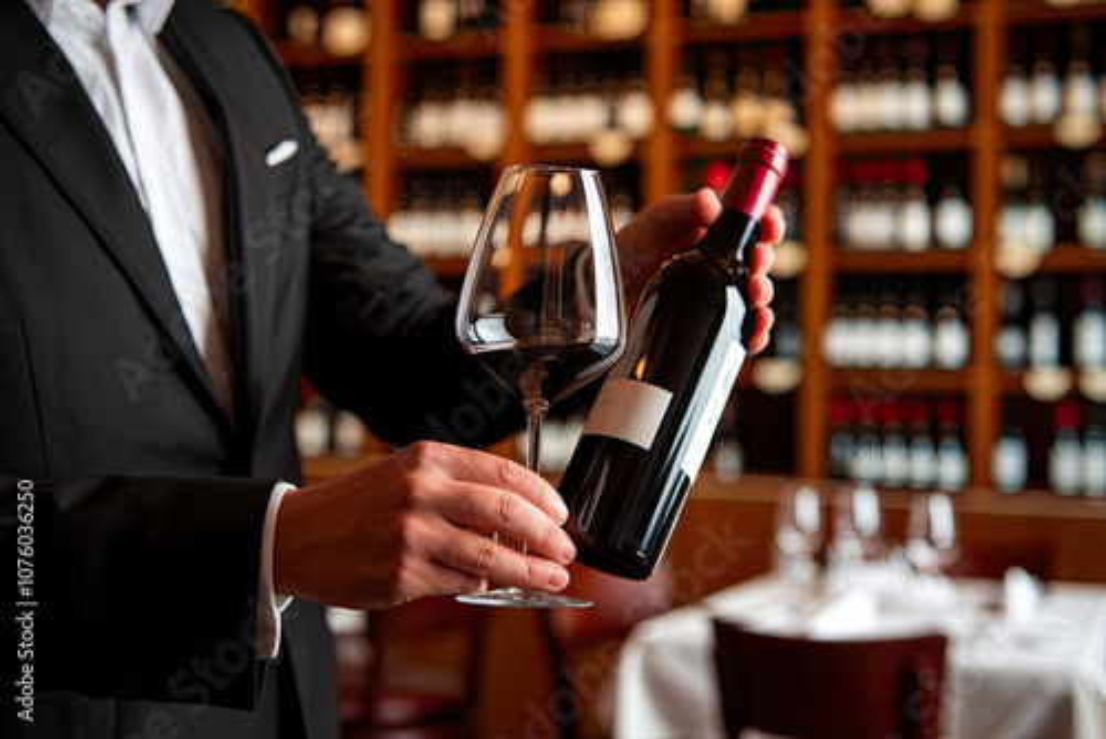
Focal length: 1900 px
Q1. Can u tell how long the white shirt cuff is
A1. 0.092 m.

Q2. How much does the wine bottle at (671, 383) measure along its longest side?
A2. 0.267 m.

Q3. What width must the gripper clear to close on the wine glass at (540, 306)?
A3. 0.090 m.

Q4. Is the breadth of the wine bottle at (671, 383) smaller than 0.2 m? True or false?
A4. True.

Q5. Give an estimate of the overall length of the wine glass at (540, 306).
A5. 0.242 m.

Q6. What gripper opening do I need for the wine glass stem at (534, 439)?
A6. 0.008 m.

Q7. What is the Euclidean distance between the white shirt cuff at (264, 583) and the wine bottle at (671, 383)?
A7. 0.276 m.

